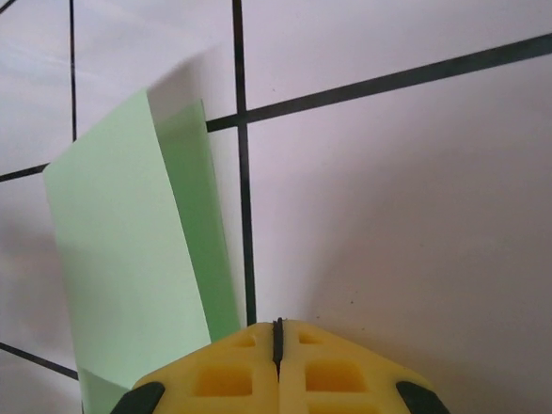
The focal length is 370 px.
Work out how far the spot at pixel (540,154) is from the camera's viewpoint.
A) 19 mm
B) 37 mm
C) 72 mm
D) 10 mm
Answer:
C)
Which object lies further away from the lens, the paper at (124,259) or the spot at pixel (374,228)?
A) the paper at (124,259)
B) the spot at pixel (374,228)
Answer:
A)
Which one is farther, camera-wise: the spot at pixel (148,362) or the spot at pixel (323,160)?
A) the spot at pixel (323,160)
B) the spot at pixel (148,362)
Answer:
B)
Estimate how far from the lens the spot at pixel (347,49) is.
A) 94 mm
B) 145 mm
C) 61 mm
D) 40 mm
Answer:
A)
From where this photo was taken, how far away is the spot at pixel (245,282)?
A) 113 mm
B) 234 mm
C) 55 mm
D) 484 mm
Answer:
A)
